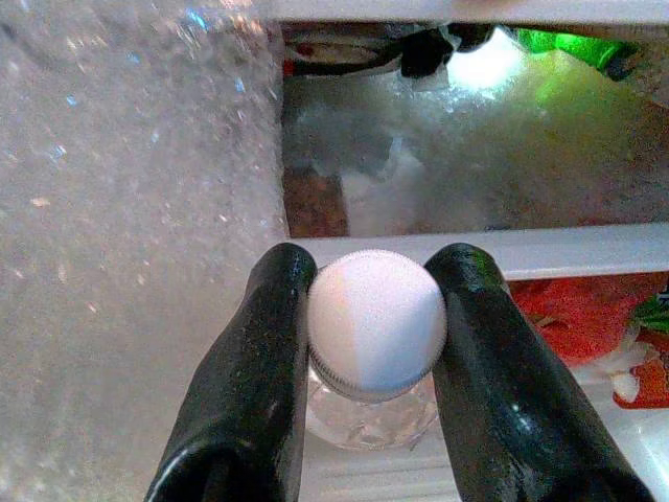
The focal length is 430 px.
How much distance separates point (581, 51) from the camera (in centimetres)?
45.5

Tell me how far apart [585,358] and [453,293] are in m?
0.409

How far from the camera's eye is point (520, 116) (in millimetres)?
420

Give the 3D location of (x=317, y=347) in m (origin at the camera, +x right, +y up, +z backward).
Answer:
(-0.004, -0.019, -0.081)

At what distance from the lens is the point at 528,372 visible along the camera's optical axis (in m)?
0.062

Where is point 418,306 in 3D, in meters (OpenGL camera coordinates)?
(0.016, -0.011, -0.082)

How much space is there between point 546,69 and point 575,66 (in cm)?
3.3

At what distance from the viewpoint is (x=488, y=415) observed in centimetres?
6.1

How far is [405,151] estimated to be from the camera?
372 millimetres

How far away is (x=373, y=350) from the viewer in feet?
0.260

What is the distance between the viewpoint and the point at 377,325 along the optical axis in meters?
0.081

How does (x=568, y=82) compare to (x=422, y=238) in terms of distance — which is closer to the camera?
(x=422, y=238)

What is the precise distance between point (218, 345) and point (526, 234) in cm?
25.1

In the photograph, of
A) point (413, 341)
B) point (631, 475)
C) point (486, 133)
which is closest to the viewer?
point (631, 475)

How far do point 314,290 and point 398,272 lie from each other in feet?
0.057

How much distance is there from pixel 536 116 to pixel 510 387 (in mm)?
428

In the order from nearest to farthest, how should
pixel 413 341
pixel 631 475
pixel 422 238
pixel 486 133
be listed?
pixel 631 475 < pixel 413 341 < pixel 422 238 < pixel 486 133

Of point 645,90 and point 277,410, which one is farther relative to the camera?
point 645,90

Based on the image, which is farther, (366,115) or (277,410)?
(366,115)

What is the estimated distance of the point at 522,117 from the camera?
420mm

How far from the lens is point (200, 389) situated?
6.1cm

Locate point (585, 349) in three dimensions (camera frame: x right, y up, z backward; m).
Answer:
(0.240, -0.098, -0.409)
